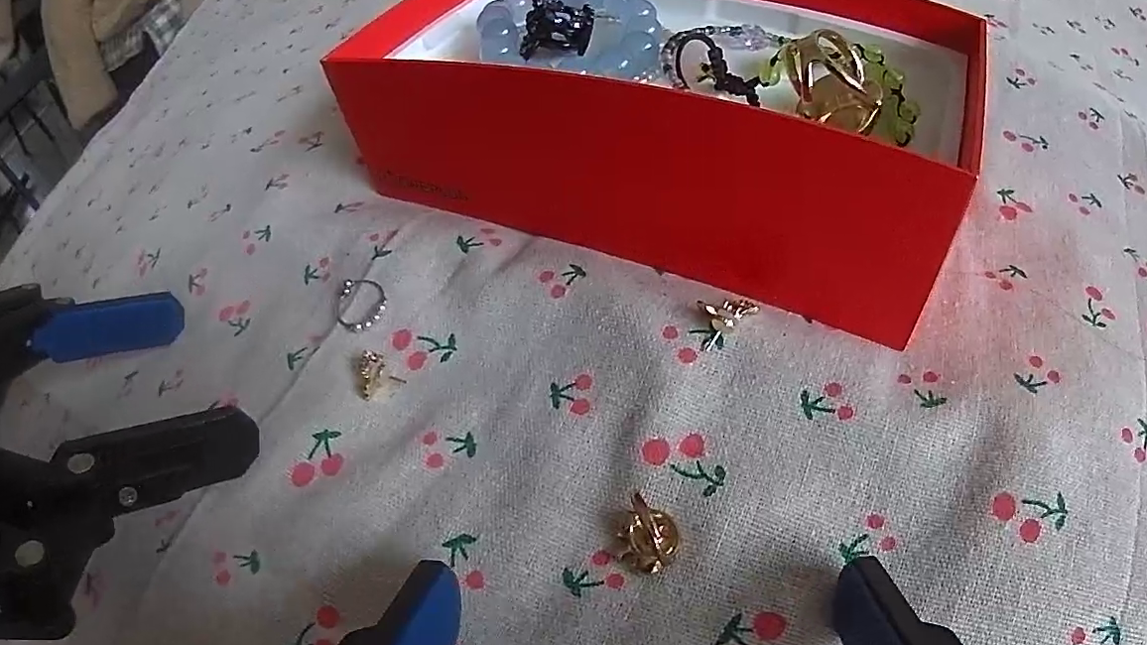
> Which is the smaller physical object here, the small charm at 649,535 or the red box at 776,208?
the small charm
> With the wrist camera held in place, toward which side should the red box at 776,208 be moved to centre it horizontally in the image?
left
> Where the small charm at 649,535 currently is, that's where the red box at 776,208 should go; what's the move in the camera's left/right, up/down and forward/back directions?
left 3 cm, down 7 cm, back 0 cm
